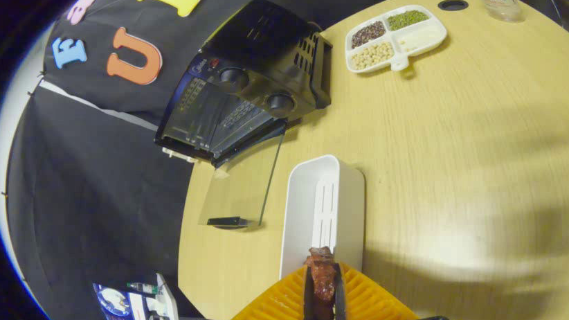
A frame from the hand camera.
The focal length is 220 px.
Q1. If I drew a straight line from the toaster oven at <249, 89> to point <438, 48>, how long would it be? Measure in cm.
A1. 24.6 cm

Q2. in the picture how much farther away point <403, 25> is than point <475, 70>
Measure in cm.
A2. 7.9 cm

Q3. What is the depth value of the white tray at <324, 203>? Measure in cm.
A3. 23.4 cm

Q4. Find the distance between the toaster oven at <249, 89> and the camera. Measure in cm.
A4. 26.9 cm

Q5. Could you work out the distance between point <403, 25> and the white tray at <324, 203>? Measure in cm.
A5. 30.5 cm

Q6. Is it the case that point <368, 23> is closer to the camera than point <223, 80>? Write 1 for yes and 0 for no.
A6. 0

Q7. Which of point <361, 72> and point <330, 199> is at the front, depth-wise?
A7. Point <330, 199>

Q8. how far is point <330, 199> from point <223, 80> in real life
Measure in cm.
A8. 19.9 cm

